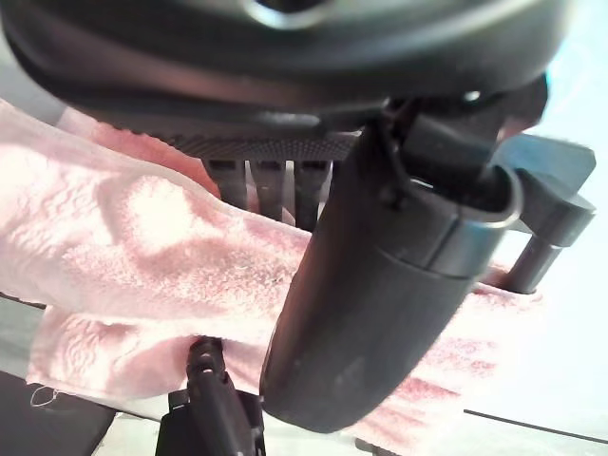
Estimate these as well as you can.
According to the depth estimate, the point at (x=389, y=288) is 55 mm from the camera.
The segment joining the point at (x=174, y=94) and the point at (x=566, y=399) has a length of 318 mm.
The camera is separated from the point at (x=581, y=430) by 232 mm.
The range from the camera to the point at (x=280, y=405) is 83 mm.
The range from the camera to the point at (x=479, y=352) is 143 mm.
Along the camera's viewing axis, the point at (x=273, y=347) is 83 mm out.
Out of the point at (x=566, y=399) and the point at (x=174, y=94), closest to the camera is the point at (x=174, y=94).
